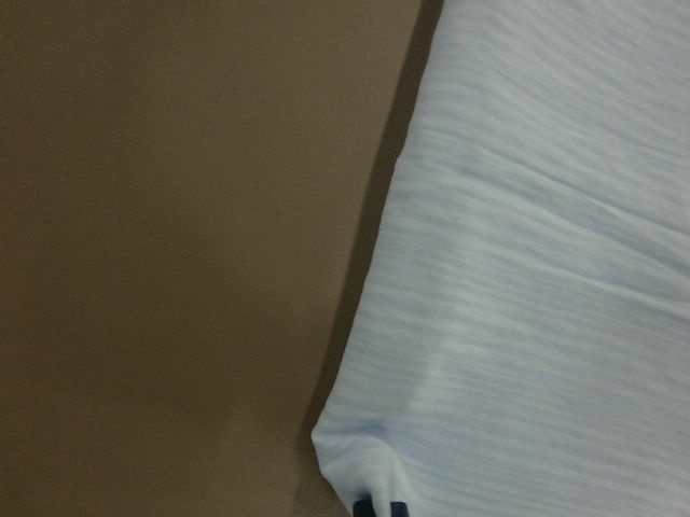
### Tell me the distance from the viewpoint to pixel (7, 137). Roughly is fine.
15 cm

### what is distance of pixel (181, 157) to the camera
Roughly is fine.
16 cm

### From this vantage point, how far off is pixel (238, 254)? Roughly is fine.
16 cm

